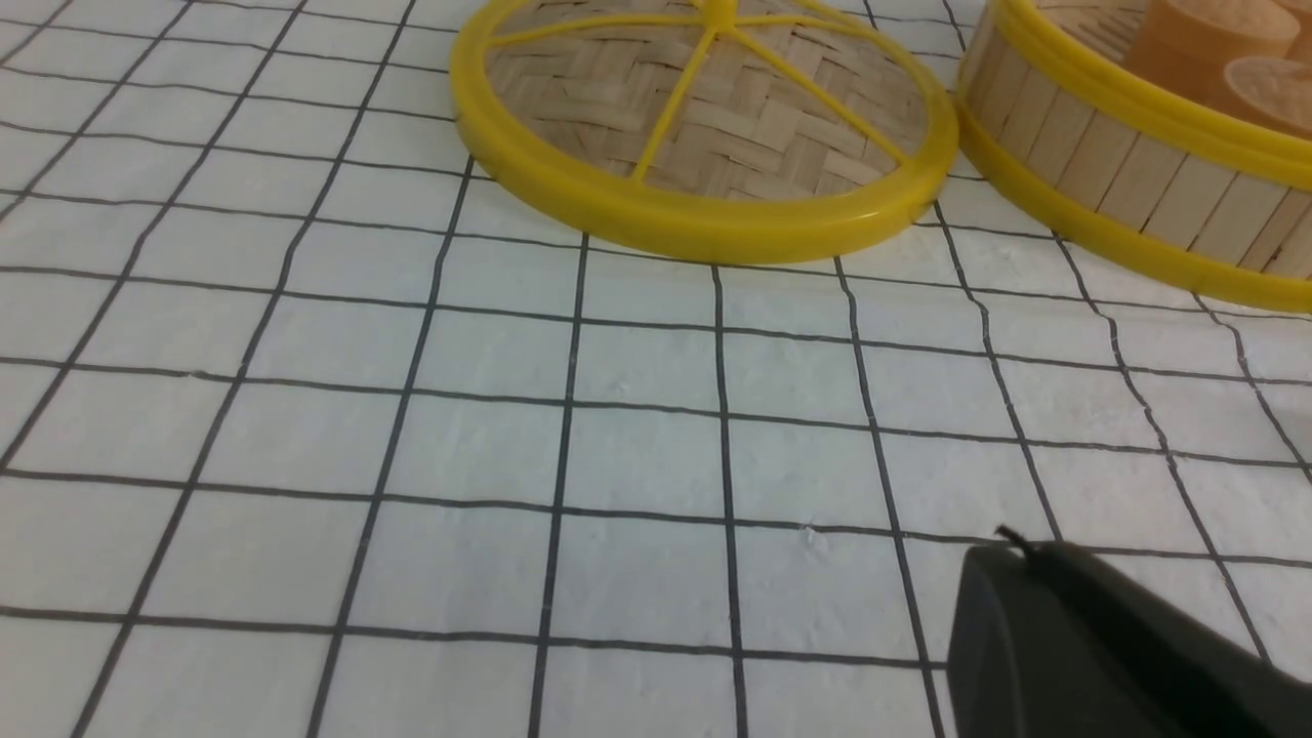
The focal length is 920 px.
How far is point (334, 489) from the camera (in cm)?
24.7
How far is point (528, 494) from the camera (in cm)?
25.3
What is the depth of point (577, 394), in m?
0.282
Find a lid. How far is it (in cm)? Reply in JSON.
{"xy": [726, 126], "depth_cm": 35.7}
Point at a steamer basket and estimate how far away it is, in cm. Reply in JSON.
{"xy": [1173, 186], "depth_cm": 34.8}
